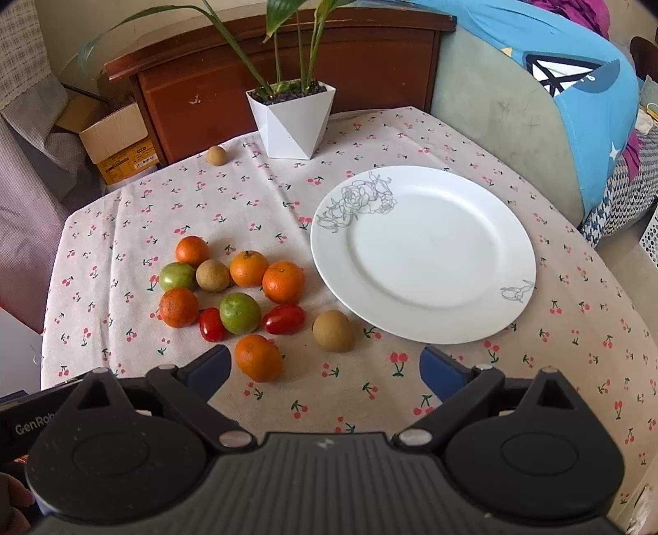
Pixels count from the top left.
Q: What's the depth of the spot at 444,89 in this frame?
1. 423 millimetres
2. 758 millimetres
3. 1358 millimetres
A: 1.
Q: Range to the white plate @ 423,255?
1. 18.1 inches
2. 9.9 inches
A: 2.
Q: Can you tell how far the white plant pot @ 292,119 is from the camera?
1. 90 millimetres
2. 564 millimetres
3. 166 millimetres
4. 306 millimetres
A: 4.
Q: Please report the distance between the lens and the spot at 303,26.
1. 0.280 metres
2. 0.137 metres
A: 1.
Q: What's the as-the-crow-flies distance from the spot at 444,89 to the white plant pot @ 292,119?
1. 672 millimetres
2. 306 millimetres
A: 2.
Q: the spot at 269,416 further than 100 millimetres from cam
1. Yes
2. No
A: 1.
